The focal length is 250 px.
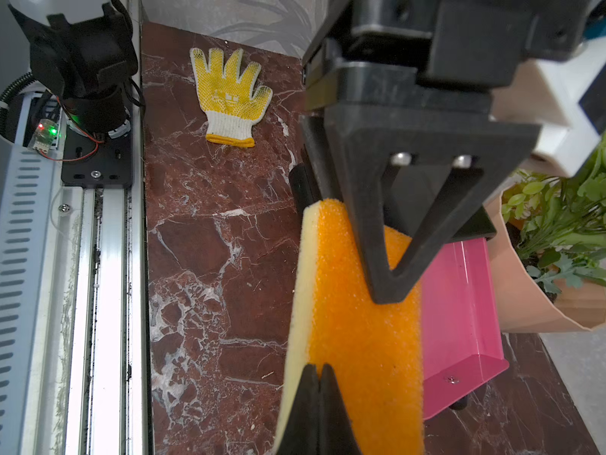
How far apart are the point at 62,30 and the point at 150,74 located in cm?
21.8

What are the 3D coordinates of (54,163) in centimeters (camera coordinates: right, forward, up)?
(-30.7, 33.3, 7.4)

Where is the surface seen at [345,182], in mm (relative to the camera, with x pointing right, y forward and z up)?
(14, 82, 13)

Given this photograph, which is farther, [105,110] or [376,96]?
[105,110]

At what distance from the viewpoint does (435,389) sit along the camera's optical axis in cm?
27.4

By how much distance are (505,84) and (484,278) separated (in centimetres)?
32.4

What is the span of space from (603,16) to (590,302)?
0.414 metres

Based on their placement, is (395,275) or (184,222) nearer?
(395,275)

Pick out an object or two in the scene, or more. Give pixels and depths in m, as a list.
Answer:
- sponge [365, 347]: 0.105 m

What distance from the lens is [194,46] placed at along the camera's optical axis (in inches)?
20.14

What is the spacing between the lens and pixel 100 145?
35.3 centimetres

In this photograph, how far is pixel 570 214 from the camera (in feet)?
0.977

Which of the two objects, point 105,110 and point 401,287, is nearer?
point 401,287

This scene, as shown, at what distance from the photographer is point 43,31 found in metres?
0.238

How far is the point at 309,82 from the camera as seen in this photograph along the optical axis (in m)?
0.102

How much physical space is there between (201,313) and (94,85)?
0.265 meters

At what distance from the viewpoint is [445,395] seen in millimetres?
262

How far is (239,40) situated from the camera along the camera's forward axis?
2.040ft
